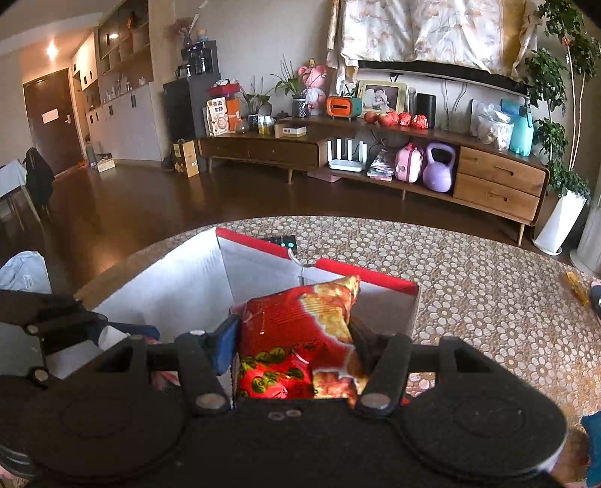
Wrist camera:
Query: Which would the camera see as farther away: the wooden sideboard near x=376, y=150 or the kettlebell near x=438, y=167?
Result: The wooden sideboard
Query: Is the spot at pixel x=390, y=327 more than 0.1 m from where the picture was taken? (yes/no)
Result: Yes
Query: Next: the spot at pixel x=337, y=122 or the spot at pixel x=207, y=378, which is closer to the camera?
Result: The spot at pixel x=207, y=378
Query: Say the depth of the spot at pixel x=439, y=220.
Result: About 1.40 m
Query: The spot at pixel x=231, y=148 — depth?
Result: About 2.02 m
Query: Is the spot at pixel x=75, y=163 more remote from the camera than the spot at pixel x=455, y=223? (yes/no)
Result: Yes
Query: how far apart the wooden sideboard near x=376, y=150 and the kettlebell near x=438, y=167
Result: About 0.45 m
